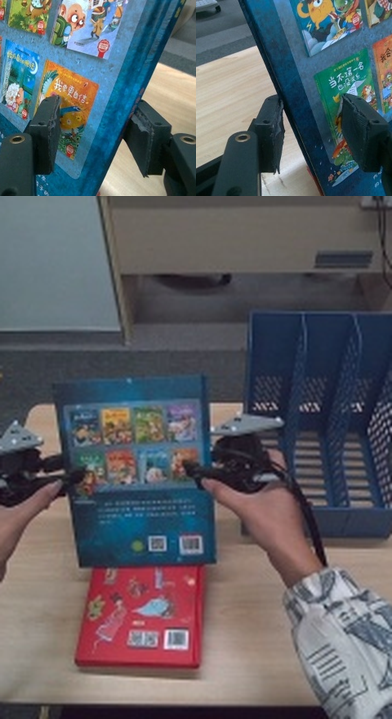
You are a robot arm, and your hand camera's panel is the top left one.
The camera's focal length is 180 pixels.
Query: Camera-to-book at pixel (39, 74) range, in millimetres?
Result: Approximately 101mm.
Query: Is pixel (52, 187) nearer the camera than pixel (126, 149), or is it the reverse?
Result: Pixel (52, 187).
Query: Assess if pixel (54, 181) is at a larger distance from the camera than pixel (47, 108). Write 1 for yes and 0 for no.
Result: 1
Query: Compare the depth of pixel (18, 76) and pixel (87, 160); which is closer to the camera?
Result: Pixel (87, 160).
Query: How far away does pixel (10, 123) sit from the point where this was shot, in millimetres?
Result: Approximately 137mm.
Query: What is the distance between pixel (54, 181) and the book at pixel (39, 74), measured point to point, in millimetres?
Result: Approximately 67mm.
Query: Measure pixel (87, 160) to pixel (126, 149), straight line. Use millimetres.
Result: Approximately 206mm.
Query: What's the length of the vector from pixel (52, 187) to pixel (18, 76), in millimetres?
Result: Approximately 77mm.
